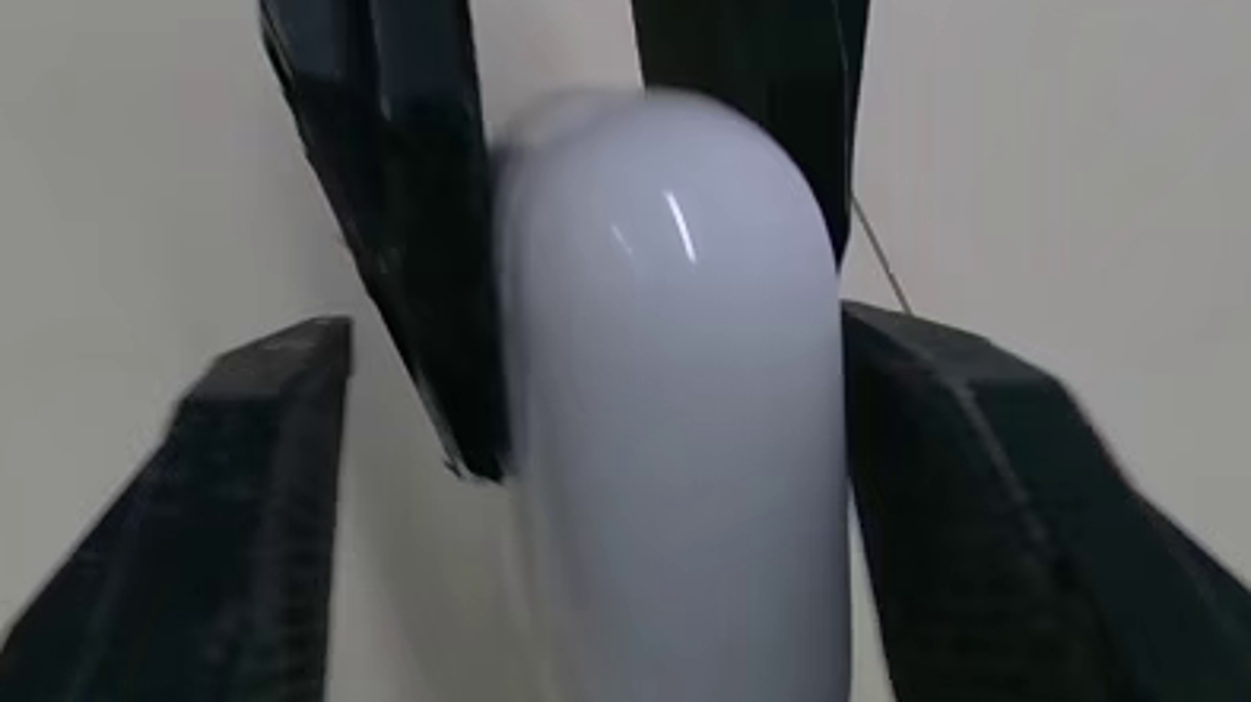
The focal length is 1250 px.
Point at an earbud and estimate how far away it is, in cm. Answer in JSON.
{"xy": [662, 239], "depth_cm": 8.3}
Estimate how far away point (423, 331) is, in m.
0.093
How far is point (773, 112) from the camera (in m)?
0.104
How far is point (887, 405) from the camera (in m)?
0.086
